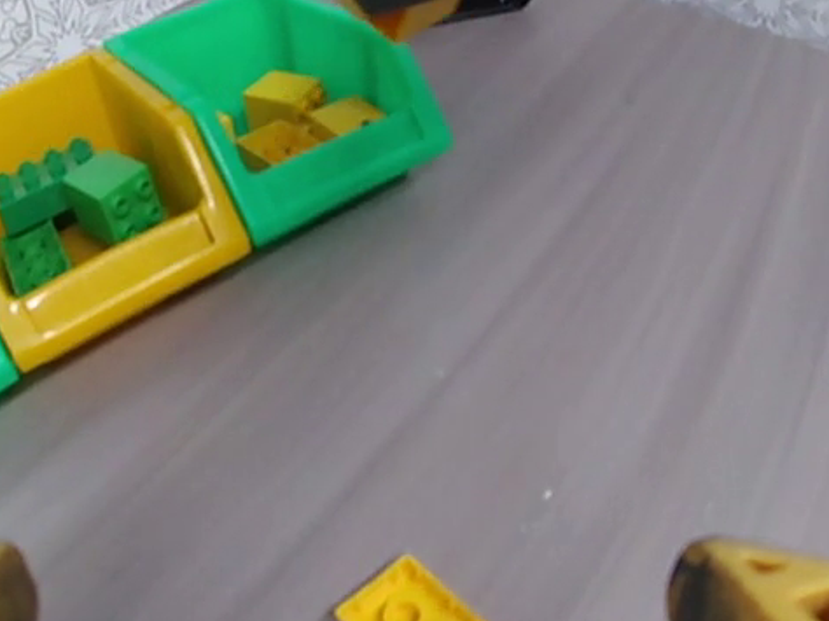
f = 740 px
**If the gripper closed right now aiming at the green brick at column 116, row 202, on which side of the green brick at column 116, row 202, from the camera's view, would the gripper close, left or right?**
right

**In a list sorted by increasing x-coordinate, would an object exactly at the image centre come after or before the yellow bin at column 91, row 97?**
after

**Should someone who says the green brick at column 116, row 202 appears right of the gripper in the wrist camera view be corrected?**
yes

